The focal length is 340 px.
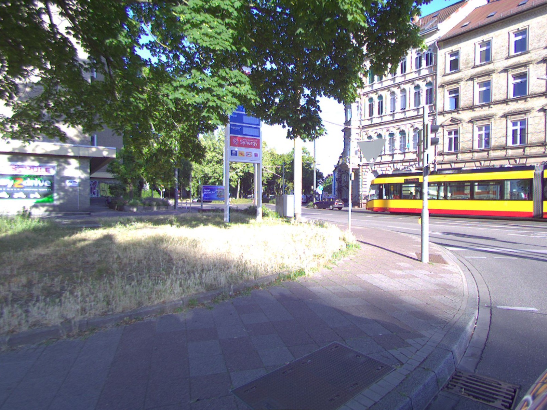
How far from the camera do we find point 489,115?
28.4m

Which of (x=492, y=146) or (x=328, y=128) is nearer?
(x=328, y=128)

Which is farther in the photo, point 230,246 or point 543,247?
point 543,247

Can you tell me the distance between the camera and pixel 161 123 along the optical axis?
938cm

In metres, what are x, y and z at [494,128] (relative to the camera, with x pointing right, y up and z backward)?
(18.84, 6.23, -28.16)

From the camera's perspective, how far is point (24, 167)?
2041 centimetres

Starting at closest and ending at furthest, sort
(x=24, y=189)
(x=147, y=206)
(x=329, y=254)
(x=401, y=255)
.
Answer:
(x=329, y=254) < (x=401, y=255) < (x=24, y=189) < (x=147, y=206)

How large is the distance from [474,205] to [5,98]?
24356 millimetres

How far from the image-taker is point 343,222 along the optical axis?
18144mm

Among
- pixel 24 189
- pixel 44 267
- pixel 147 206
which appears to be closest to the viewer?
pixel 44 267

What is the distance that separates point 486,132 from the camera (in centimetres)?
2887

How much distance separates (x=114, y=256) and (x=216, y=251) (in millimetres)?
1866

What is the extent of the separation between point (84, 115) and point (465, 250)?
12146 mm

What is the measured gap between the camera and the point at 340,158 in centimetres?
4148

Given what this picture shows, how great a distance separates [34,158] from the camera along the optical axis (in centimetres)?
2065

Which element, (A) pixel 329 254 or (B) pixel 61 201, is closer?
(A) pixel 329 254

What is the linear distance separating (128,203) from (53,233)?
672 inches

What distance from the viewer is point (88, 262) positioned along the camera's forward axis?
5.71 metres

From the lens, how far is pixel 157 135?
9918 mm

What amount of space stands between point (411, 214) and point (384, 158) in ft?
43.6

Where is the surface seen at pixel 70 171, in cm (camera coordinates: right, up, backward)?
(-1262, 205, -2162)

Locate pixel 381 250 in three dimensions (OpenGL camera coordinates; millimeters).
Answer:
(2763, -1124, -8603)

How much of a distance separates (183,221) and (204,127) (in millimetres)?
5215
